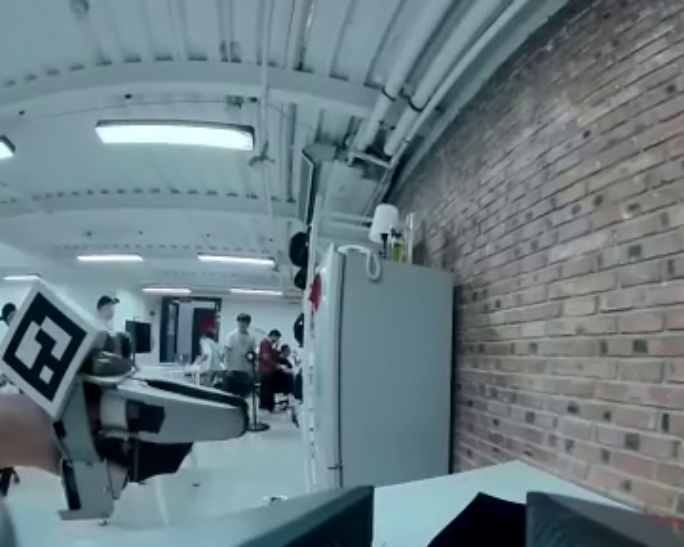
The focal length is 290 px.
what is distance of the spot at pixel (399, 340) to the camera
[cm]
109.2
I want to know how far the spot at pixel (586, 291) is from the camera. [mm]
580
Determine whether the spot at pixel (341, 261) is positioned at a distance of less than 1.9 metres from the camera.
yep
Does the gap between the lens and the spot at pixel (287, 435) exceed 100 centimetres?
yep
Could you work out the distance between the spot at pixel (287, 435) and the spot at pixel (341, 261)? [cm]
324.9
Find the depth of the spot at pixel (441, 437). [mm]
1021
